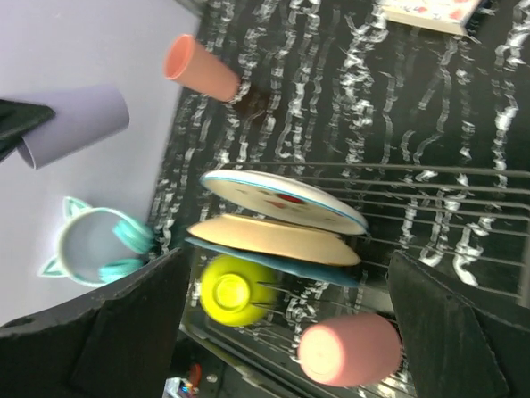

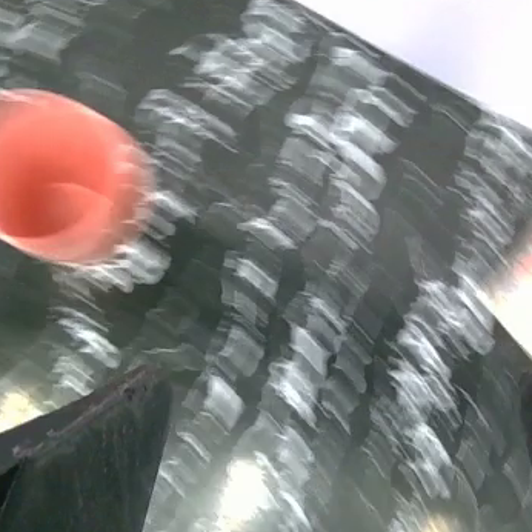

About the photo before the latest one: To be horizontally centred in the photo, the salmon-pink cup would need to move left.
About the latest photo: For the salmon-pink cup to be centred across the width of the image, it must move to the right.
